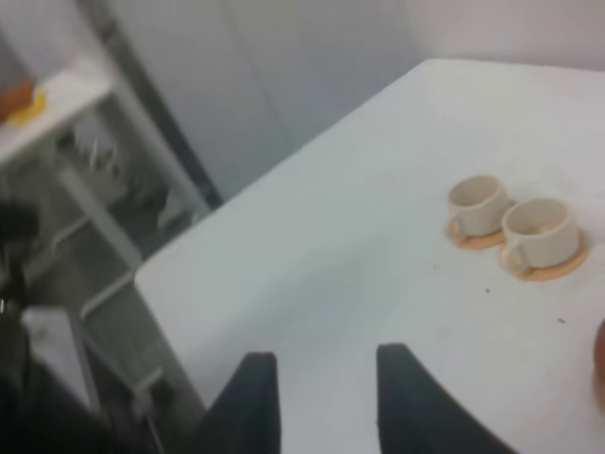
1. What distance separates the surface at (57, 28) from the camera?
180.2 cm
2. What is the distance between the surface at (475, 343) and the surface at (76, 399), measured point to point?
31.2 cm
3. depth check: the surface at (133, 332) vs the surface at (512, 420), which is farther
the surface at (133, 332)
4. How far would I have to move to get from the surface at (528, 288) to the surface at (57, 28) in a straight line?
177.0 cm
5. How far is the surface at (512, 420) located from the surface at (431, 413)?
33.4 cm
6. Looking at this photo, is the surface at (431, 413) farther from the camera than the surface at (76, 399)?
no
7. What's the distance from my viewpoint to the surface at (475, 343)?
44.1 cm
